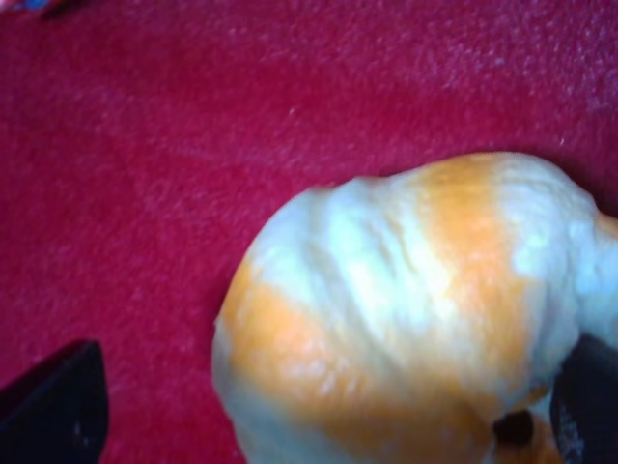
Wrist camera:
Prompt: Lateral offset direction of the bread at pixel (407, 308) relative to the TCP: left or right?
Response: right

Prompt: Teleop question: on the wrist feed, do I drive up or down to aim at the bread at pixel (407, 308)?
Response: up

